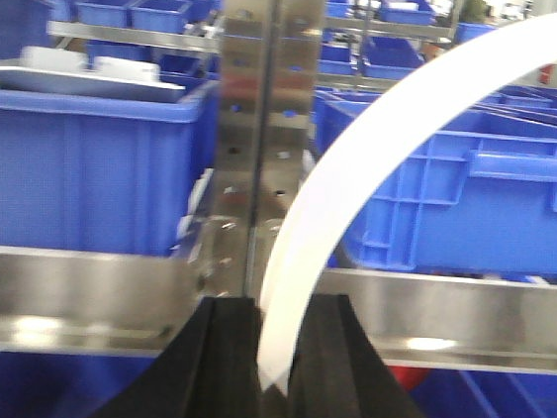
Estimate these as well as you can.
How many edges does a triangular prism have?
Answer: A triangular prism has nine edges.
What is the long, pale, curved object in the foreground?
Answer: It looks like a curved white tube or strip.
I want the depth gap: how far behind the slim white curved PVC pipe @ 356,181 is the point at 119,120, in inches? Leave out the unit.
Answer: 13.6
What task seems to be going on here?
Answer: The gripper seems to be holding a curved white piece in front of shelves of bins, perhaps to sort it or put it away.
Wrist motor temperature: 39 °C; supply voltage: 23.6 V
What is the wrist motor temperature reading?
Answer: The wrist motor temperature is 39 °C.
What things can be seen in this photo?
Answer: There are blue plastic bins, metal rails and posts, a curved white object, and dark gripper fingers.
